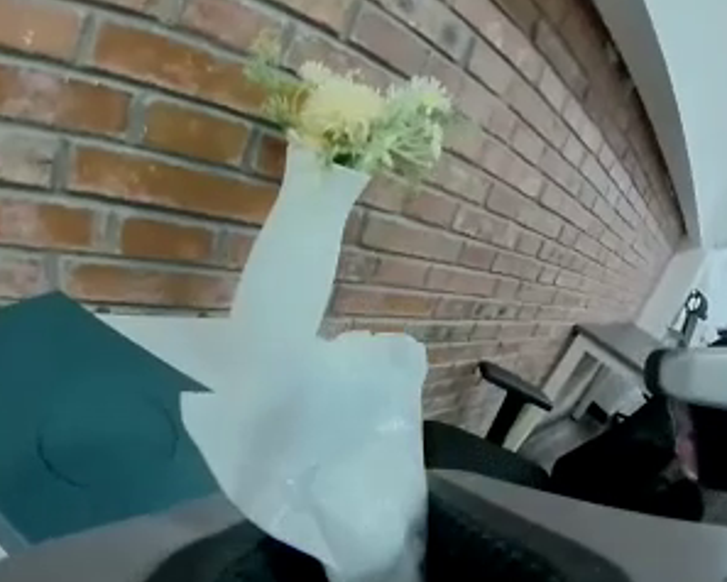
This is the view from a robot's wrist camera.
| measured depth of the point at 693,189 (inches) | 42 |
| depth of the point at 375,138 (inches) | 11 |
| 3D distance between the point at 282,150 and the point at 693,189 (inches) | 59 |
